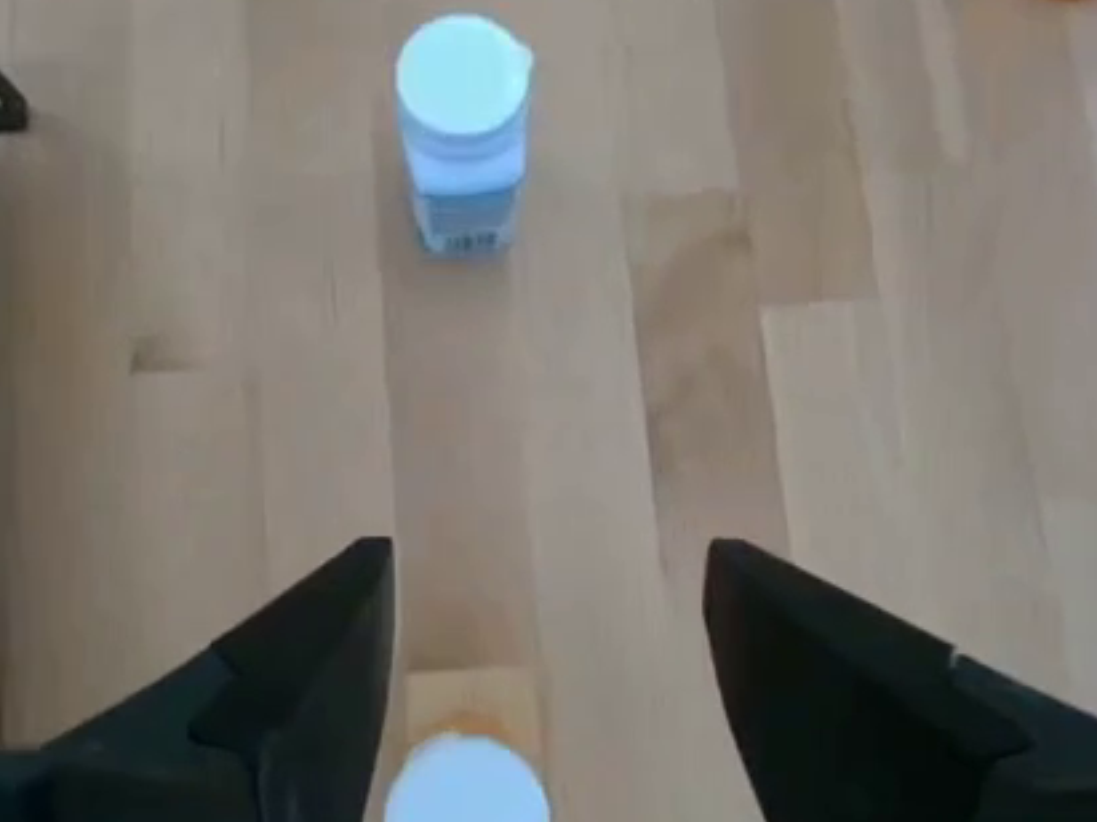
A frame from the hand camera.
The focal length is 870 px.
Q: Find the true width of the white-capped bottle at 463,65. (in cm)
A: 3.7
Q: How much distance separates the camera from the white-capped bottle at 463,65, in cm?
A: 25.2
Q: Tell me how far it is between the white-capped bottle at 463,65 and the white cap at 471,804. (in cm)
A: 20.8
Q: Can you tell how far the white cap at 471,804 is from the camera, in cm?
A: 23.3
